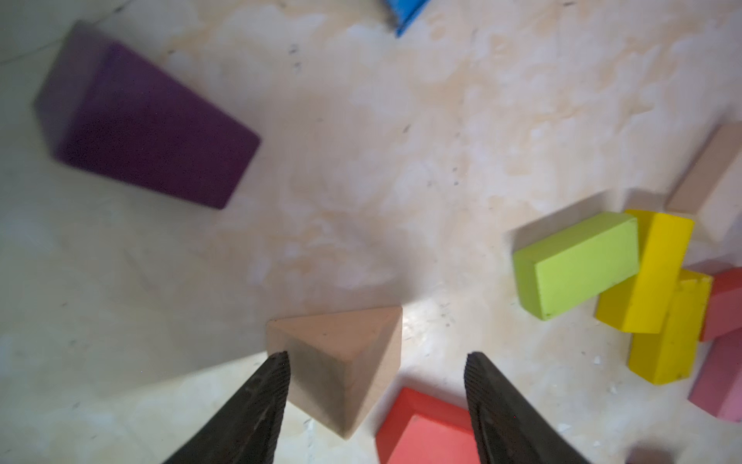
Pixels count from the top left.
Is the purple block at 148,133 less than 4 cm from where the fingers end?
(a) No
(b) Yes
(a)
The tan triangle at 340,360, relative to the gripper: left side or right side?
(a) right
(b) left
(b)
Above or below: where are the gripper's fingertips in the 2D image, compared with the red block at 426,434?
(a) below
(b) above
(b)
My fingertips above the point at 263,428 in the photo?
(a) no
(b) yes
(b)
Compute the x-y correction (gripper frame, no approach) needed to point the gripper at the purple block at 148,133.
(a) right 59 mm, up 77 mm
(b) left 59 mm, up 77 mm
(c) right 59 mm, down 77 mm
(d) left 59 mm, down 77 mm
(b)
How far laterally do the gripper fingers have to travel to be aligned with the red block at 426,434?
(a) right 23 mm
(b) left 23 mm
(a)
